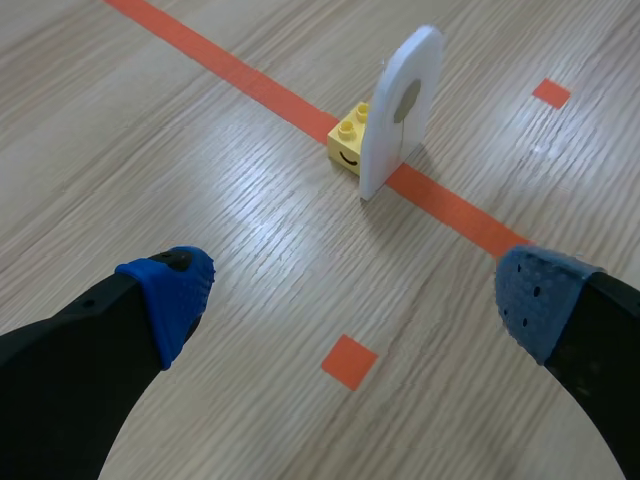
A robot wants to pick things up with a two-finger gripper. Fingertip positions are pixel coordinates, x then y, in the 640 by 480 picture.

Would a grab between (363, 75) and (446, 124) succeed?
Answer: Yes

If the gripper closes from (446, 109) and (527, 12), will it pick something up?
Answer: No

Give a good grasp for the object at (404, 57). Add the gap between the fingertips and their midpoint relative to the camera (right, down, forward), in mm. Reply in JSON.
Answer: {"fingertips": [[348, 152], [453, 55]], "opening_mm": 73, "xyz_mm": [36, -64, 173]}

